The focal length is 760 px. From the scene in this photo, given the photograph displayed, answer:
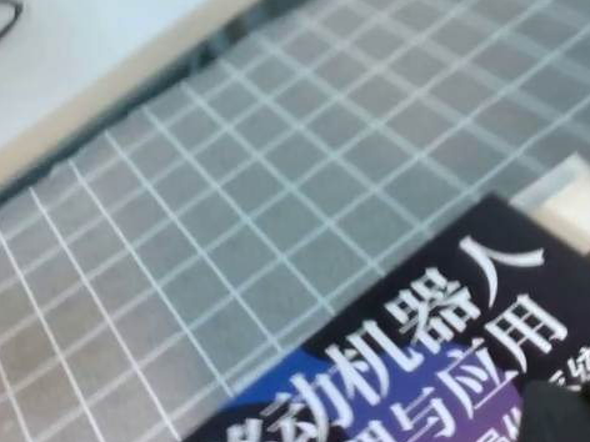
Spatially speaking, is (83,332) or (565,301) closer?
(565,301)

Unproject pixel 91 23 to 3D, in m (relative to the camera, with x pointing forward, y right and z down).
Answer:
(0.718, -0.192, -0.187)

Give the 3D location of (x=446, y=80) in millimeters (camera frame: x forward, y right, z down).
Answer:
(525, 104, -96)

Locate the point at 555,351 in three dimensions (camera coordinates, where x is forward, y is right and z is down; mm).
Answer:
(266, 90, 45)

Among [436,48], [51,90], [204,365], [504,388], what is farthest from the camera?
[51,90]

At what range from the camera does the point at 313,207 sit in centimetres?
49.9

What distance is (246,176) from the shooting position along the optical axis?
53.5 centimetres

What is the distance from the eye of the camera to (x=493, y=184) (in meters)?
0.457

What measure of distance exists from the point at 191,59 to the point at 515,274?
0.449 meters

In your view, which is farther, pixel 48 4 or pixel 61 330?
pixel 48 4

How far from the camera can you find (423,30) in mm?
563

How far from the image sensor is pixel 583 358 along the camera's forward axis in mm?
261

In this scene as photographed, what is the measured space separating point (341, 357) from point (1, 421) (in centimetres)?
28.8

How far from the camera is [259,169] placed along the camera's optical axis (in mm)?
535

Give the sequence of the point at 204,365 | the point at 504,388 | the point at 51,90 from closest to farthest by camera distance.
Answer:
the point at 504,388 < the point at 204,365 < the point at 51,90

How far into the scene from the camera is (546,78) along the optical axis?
0.495 meters

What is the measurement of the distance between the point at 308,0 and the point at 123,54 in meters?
0.172

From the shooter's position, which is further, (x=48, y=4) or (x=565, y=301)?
(x=48, y=4)

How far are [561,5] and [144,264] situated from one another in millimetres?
337

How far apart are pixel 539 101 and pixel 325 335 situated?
0.853 ft

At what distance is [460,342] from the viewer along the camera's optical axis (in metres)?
0.281

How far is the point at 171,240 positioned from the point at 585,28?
0.310 metres

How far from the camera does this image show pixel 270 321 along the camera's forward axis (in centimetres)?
45.8
